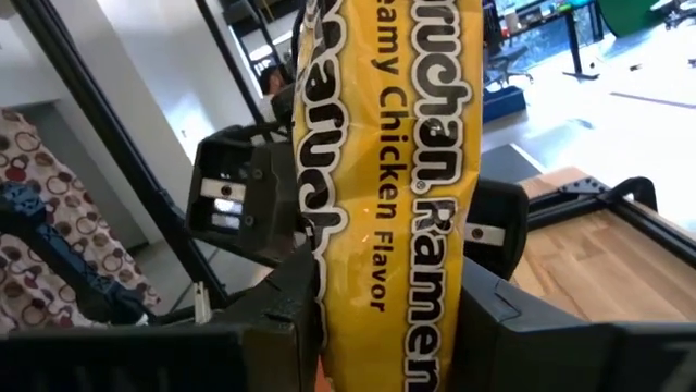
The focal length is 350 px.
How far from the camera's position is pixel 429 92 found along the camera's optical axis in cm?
7.0

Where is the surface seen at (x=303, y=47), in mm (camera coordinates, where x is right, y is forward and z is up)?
(-9, 79, 33)

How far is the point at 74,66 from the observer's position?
1.860ft

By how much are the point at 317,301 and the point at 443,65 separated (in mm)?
56

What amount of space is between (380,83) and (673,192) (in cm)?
251.6

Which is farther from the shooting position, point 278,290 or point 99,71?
point 99,71

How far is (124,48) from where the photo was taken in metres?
3.40

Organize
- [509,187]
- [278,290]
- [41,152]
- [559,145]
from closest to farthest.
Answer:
[278,290] → [509,187] → [41,152] → [559,145]

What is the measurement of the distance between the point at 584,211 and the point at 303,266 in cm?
68.2

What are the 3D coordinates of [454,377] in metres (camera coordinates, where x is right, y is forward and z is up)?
(0.025, 0.080, -0.041)

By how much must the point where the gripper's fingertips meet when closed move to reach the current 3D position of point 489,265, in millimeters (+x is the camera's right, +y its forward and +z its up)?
(70, 89, -20)

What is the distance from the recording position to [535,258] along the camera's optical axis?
0.56 meters

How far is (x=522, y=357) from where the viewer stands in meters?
0.06

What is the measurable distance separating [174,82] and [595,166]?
397.2 cm

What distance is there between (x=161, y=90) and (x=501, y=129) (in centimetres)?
364.9

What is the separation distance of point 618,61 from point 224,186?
201.82 inches

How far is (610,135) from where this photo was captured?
2750mm

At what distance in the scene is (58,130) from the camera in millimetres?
3218

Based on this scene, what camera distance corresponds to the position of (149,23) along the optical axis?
3.60m

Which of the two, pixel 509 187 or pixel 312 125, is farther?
pixel 509 187

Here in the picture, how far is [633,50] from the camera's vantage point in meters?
4.05

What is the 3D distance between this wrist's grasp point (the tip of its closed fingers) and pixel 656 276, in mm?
504

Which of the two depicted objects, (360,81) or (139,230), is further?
(139,230)

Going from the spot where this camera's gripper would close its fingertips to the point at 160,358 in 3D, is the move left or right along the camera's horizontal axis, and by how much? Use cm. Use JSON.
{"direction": "left", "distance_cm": 2.8}

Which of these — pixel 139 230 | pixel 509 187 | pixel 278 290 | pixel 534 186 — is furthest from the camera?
pixel 139 230

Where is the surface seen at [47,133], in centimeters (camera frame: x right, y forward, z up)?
(-270.3, 315.8, 57.3)

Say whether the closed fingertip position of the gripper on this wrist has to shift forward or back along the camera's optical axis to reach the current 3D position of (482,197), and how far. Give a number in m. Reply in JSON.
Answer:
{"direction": "forward", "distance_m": 0.084}
